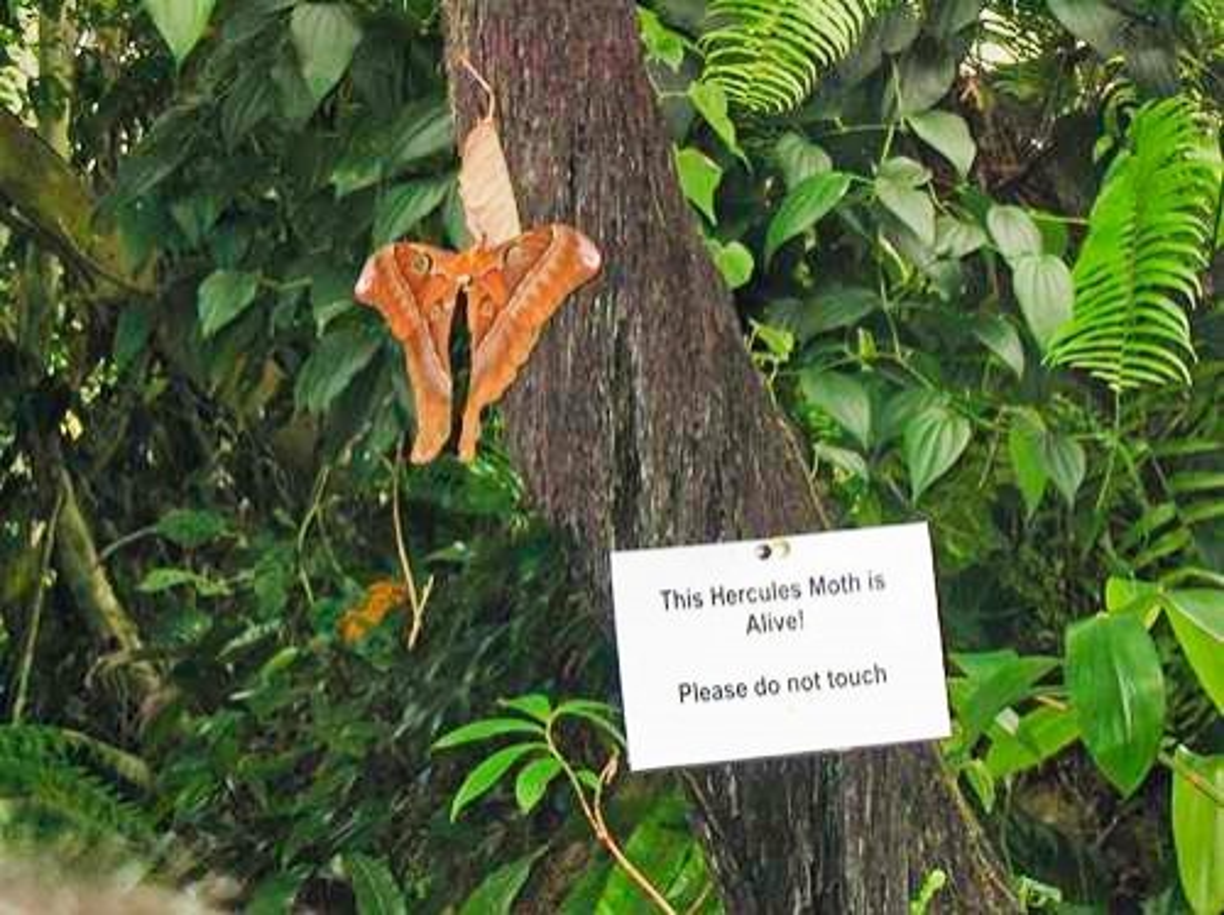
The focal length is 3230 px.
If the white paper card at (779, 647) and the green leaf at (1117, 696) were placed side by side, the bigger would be the white paper card.
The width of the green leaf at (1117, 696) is 0.06 m.
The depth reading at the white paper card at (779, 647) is 2.06 m.
